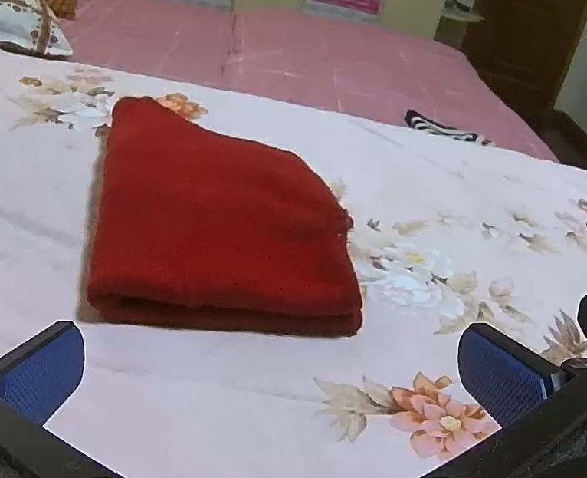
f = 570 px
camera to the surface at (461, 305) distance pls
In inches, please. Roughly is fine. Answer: roughly 21 in
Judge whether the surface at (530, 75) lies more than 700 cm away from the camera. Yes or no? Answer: no
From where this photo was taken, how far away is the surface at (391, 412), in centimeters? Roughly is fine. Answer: roughly 41 cm
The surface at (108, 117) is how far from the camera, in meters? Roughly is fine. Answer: roughly 0.67 m
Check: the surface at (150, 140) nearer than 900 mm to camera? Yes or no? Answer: yes
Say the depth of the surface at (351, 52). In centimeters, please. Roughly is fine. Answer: roughly 190 cm
